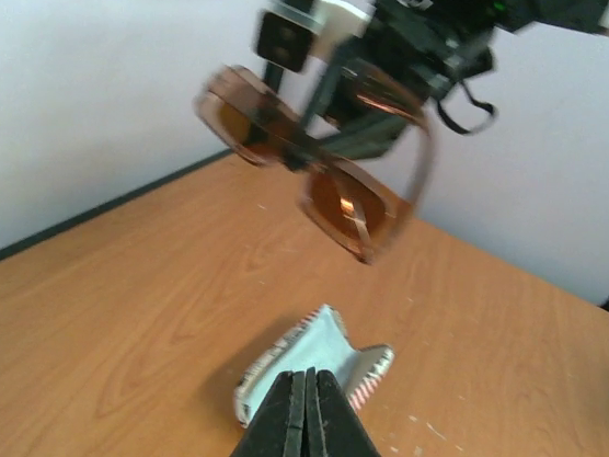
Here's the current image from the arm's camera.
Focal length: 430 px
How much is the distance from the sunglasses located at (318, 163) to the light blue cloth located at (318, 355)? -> My estimate is 23.0 cm.
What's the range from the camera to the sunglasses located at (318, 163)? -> It's roughly 25.5 cm from the lens.
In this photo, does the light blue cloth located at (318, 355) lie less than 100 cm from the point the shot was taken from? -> yes
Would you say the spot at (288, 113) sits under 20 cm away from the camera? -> no
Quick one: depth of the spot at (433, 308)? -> The spot at (433, 308) sits about 57.9 cm away.
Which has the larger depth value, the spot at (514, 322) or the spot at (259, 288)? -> The spot at (514, 322) is more distant.
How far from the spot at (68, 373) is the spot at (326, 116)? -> They're about 29.7 cm apart.
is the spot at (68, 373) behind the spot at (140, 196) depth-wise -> no
